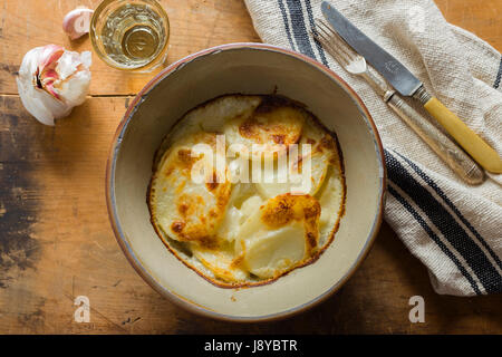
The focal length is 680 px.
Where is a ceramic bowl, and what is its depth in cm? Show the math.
Location: (204, 88)
Edge pixels: (108, 175), (385, 175)
Apparent span = 385 - 108 = 277 px
Real span ~ 22.7 cm
Depth = focal length * real span / apparent span = 680 * 22.7 / 277 = 55.7 cm
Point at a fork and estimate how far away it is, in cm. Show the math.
Location: (399, 106)
Edge pixels: (317, 26), (480, 182)
Apparent span = sqrt((480 - 317)**2 + (182 - 26)**2) = 226 px
Real span ~ 20.1 cm
Depth = focal length * real span / apparent span = 680 * 20.1 / 226 = 60.5 cm
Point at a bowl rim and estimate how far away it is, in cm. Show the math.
Location: (137, 261)
Edge pixels: (108, 214), (383, 156)
Apparent span = sqrt((383 - 108)**2 + (214 - 156)**2) = 281 px
Real span ~ 21.7 cm
Depth = focal length * real span / apparent span = 680 * 21.7 / 281 = 52.5 cm
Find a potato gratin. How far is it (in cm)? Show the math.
Location: (242, 198)
Edge pixels: (157, 233), (336, 144)
Apparent span = sqrt((336 - 157)**2 + (233 - 144)**2) = 200 px
Real span ~ 16.8 cm
Depth = focal length * real span / apparent span = 680 * 16.8 / 200 = 57.1 cm
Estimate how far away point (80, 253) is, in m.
0.625
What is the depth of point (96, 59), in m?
0.630
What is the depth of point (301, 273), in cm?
56.5
